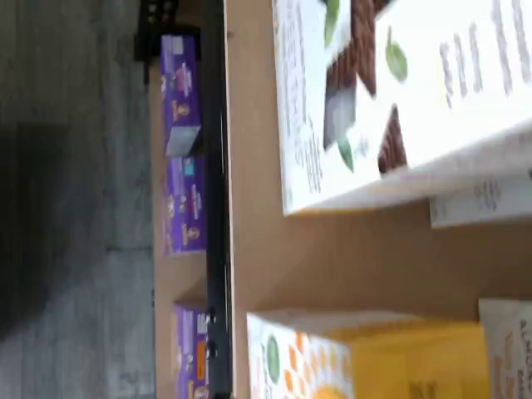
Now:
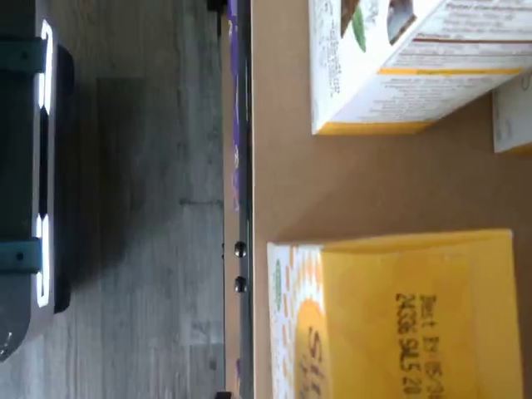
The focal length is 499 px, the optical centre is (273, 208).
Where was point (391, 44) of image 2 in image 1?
[381, 174]
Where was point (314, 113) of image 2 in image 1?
[287, 198]
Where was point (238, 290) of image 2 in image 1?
[210, 354]
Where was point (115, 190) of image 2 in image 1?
[37, 239]
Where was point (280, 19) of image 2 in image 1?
[255, 116]
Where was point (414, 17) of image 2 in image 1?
[404, 162]
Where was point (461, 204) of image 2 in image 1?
[406, 271]
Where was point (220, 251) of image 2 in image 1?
[150, 298]
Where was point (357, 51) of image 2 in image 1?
[344, 169]
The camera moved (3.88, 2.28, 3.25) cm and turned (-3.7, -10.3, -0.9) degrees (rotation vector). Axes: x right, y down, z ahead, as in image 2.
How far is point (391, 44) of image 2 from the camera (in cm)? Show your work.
Match in image 1: (381, 174)
Lens distortion: small
Without the rotation = (381, 174) rotated by (3.7, 10.3, 0.9) degrees = (482, 141)
Parallax in y = 141 - 44 = 97 px
Pixels from centre = 141 - 208 = -67 px
Depth = (focal length * move down - pixels from centre * move ahead) / parallax = (499 * 2.28 - (-67) * 3.25) / 97 = (1137.72 - (-217.75)) / 97 = 1355.47 / 97 = 14.0 cm
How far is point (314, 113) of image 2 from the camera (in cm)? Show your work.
Match in image 1: (287, 198)
Lens distortion: small
Without the rotation = (287, 198) rotated by (3.7, 10.3, 0.9) degrees = (379, 166)
Parallax in x = 379 - 314 = 65 px
Pixels from centre = 379 - 273 = 106 px
Depth = (focal length * move right - pixels from centre * move ahead) / parallax = (499 * 3.88 - 106 * 3.25) / 65 = (1936.12 - 344.5) / 65 = 1591.62 / 65 = 24.5 cm
